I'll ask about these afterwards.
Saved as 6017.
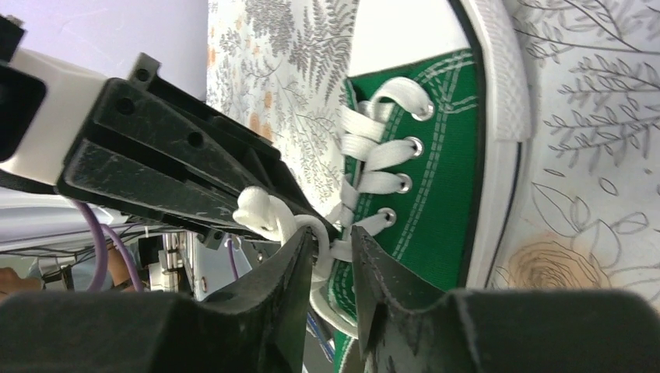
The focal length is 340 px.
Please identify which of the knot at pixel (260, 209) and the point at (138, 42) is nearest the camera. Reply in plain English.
Looking at the knot at pixel (260, 209) and the point at (138, 42), the camera sits closer to the knot at pixel (260, 209).
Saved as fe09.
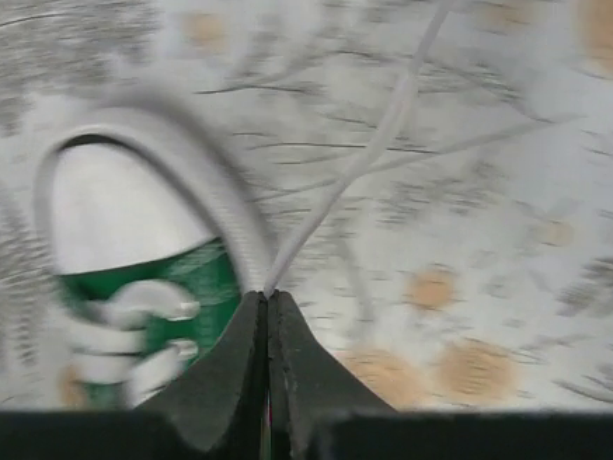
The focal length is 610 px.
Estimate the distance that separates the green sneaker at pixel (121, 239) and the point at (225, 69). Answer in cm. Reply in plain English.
The green sneaker at pixel (121, 239) and the point at (225, 69) sit about 7.7 centimeters from each other.
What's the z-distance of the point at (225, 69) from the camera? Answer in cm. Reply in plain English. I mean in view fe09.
The range from the camera to the point at (225, 69) is 23.6 centimeters.
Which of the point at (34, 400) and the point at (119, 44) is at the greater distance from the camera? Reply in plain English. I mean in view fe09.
Of the point at (34, 400) and the point at (119, 44), the camera is farther from the point at (34, 400).
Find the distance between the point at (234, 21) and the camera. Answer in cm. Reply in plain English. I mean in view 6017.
The distance between the lens and the point at (234, 21) is 44.9 centimeters.
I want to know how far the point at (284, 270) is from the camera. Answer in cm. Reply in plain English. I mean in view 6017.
The point at (284, 270) sits 9.2 centimeters from the camera.
